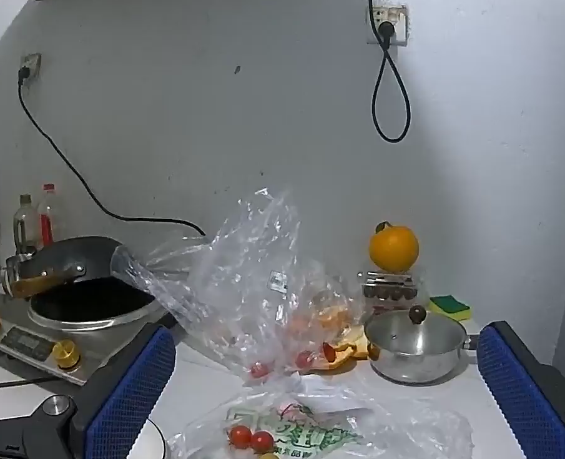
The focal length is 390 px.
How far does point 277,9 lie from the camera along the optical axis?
76.4 cm

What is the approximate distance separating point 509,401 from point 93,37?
43.42 inches

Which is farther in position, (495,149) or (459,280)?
(459,280)

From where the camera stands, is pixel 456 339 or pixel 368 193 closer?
pixel 456 339

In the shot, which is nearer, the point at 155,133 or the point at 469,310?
the point at 469,310

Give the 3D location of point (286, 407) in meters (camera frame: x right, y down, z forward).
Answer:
(0.001, 0.212, 0.423)

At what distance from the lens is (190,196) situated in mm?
871

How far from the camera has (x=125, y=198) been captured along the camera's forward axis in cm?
90.0

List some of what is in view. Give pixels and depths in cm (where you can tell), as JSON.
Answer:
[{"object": "wok", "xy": [105, 257], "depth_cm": 69.5}, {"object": "big orange", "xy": [393, 247], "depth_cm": 68.7}, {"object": "small steel pot", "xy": [416, 346], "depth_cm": 54.0}, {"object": "crumpled clear bag", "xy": [257, 299]}]

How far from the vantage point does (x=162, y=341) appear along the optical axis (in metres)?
0.10

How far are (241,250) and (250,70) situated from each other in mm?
443

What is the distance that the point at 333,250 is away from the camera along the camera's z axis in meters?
0.84

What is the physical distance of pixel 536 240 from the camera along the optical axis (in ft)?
2.48

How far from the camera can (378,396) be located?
0.51 meters

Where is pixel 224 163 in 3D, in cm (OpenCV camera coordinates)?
(-13.1, -14.5, 84.4)

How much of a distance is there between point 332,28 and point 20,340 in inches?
33.59

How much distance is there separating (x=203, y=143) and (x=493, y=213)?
0.68 m

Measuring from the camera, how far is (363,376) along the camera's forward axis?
22.33 inches
